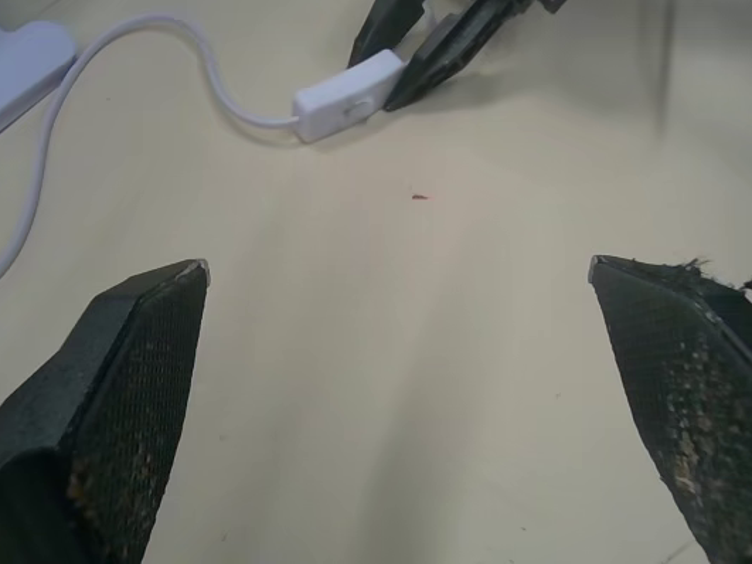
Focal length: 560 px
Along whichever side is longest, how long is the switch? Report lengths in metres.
Approximately 0.055m.
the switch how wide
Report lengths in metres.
About 0.024m, judging by the image.
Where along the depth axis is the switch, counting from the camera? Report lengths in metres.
Its depth is about 0.262m.
